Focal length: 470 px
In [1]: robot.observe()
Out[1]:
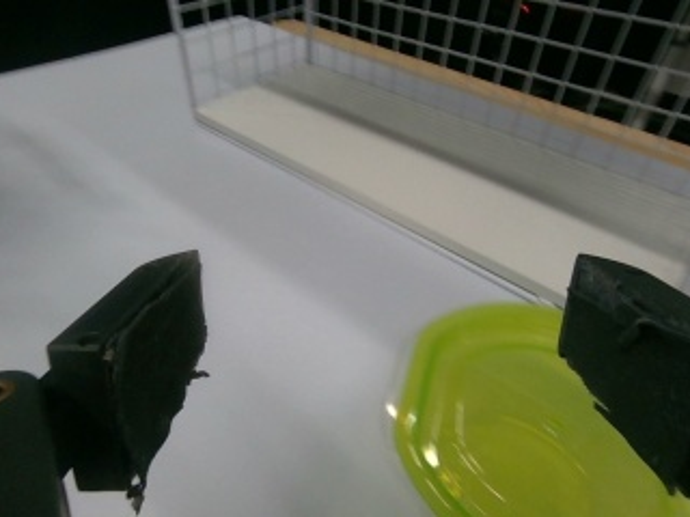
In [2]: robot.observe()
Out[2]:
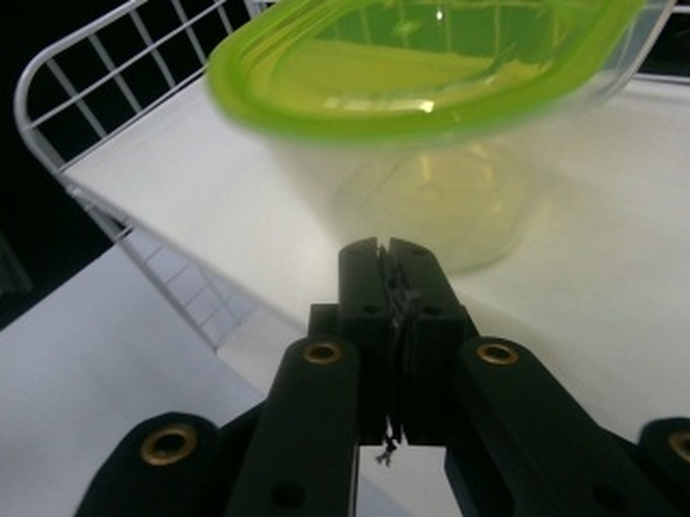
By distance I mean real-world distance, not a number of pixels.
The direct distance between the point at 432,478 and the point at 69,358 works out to 0.342 m.
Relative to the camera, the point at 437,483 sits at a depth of 0.275 m.
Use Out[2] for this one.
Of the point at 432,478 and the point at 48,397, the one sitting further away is the point at 48,397.
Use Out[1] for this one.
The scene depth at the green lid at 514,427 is 0.221 m.
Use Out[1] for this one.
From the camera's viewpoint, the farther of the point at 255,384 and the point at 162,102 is the point at 162,102.
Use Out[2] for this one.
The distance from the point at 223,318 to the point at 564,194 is 0.320 m.
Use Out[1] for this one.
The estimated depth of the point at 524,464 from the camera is 0.208 m.
